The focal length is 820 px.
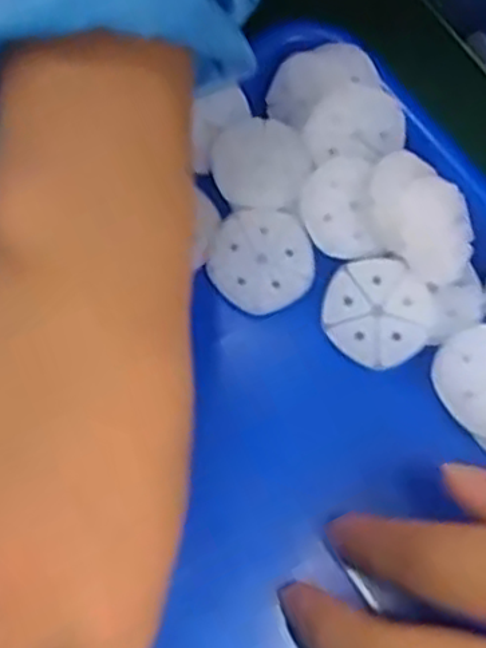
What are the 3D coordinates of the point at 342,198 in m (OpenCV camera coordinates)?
(0.037, -0.047, 0.305)

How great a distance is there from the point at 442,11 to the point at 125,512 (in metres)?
0.27

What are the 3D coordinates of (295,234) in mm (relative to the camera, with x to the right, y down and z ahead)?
(19, -34, 309)

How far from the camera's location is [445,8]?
36.0 centimetres

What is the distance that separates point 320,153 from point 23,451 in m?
0.16

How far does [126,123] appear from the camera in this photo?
231 mm

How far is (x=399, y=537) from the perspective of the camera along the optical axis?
9.78 inches

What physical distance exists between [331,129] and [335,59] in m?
0.03

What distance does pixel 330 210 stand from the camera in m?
0.30

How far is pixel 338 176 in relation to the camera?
306 mm

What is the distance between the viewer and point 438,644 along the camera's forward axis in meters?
0.23

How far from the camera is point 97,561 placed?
0.21 metres

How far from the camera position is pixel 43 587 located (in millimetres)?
205

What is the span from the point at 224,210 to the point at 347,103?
0.06 meters

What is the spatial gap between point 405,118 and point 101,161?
13.4cm

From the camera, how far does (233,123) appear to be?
0.32m

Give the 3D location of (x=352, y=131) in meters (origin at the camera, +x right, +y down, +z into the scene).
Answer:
(0.042, -0.074, 0.310)
